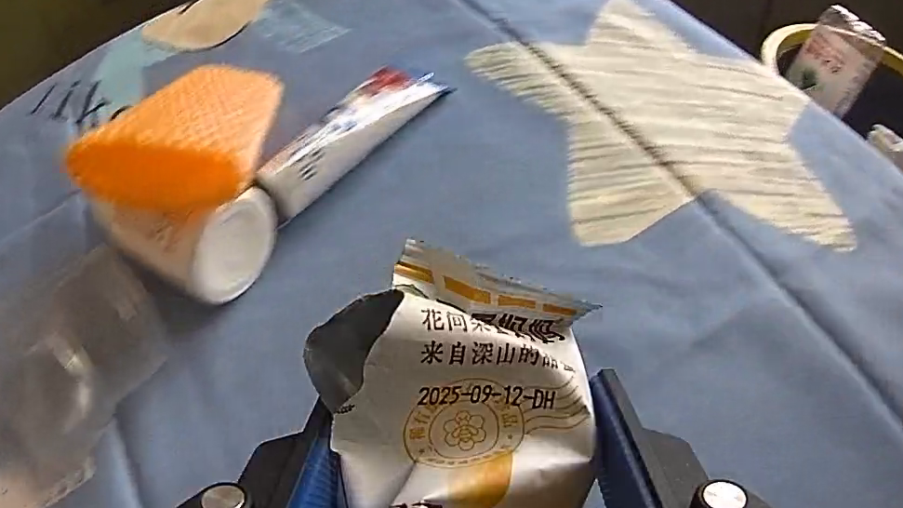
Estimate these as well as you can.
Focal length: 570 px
Not the length, the width: how wide is the toothpaste tube @ <328, 145>?
Options: 4.7 centimeters | 2.7 centimeters
2.7 centimeters
How far from the camera would you say the toothpaste tube @ <328, 145> is?
Options: 70.9 centimeters | 41.1 centimeters | 23.8 centimeters | 122.3 centimeters
23.8 centimeters
How far are the orange cloth @ <171, 140> and the blue tablecloth @ <748, 335> from each other?
Options: 10.3 centimeters | 22.2 centimeters
22.2 centimeters
camera to the blue tablecloth @ <748, 335> distance pls
Options: 11.6 centimeters | 20.4 centimeters
20.4 centimeters
